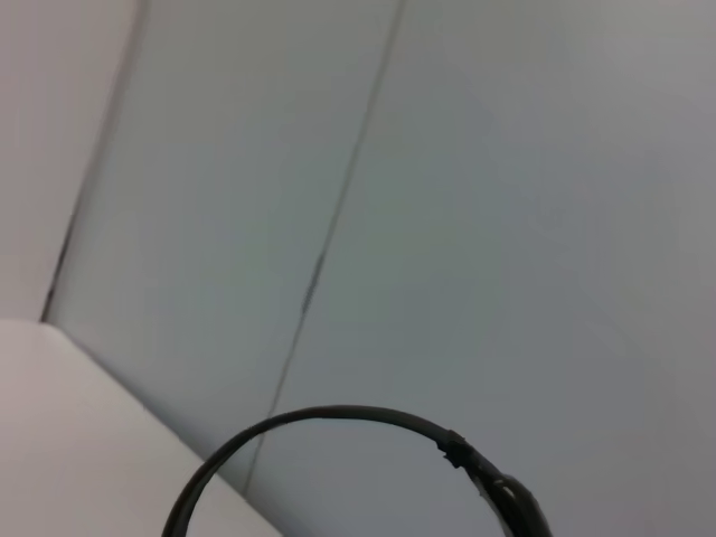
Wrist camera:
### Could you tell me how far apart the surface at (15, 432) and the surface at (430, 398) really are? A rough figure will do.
Best guess: 32 centimeters.

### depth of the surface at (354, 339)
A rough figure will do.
It's roughly 50 centimeters from the lens.

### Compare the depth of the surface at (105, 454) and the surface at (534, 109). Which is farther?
the surface at (105, 454)

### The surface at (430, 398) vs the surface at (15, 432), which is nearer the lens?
The surface at (430, 398) is closer to the camera.

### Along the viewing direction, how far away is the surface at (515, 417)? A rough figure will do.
Maybe 41 centimeters.

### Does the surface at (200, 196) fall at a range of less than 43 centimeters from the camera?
No.

